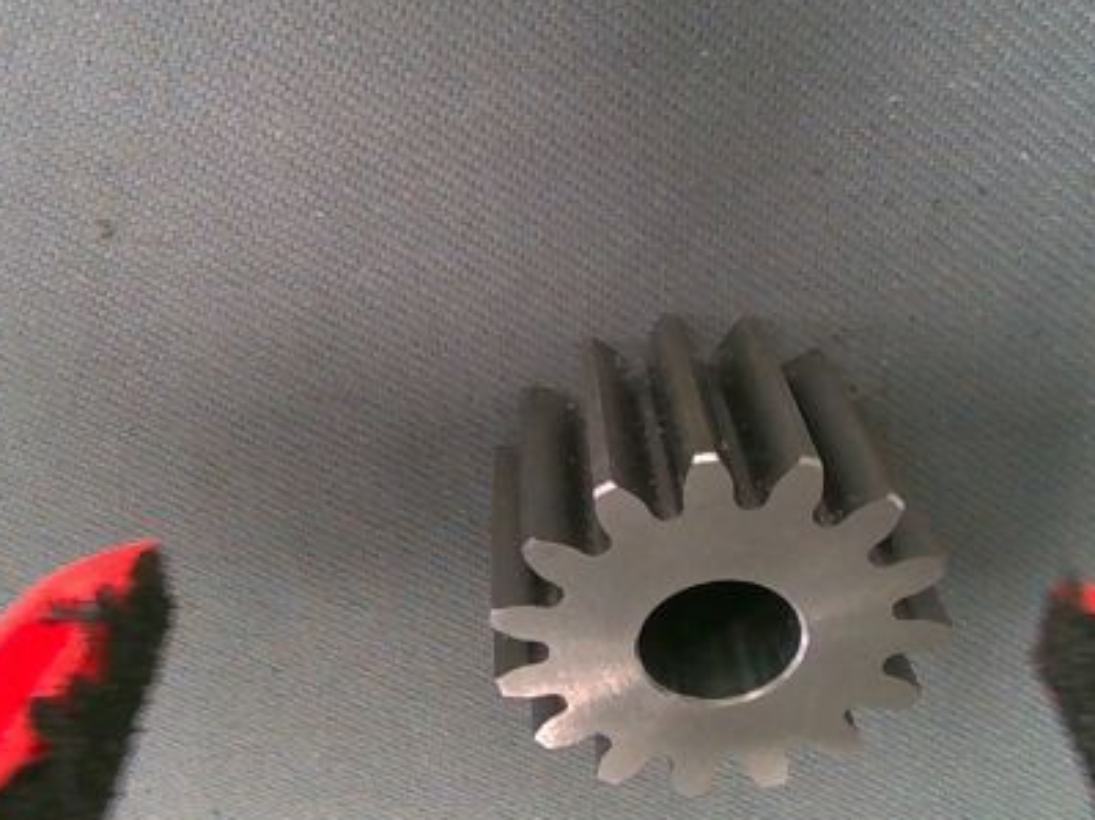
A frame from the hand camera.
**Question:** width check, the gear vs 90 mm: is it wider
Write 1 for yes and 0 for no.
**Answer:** 0

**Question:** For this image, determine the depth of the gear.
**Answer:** Maybe 95 mm.

